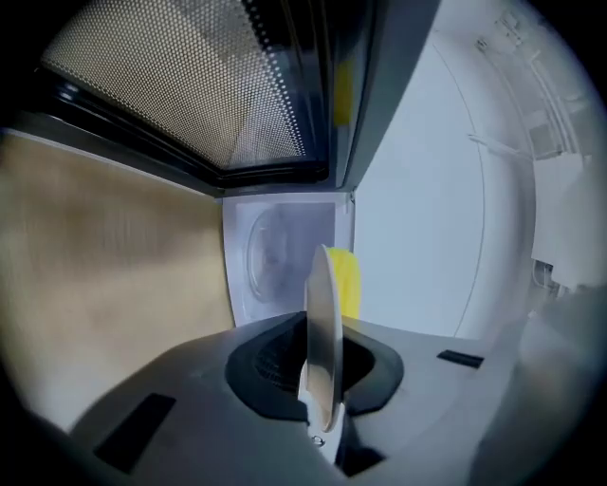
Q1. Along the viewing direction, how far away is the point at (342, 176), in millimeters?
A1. 142 millimeters

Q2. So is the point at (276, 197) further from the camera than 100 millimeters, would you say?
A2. Yes

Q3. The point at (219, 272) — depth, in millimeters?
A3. 237 millimeters

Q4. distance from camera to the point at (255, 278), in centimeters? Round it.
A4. 29 centimeters

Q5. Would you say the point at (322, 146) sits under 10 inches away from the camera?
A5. Yes

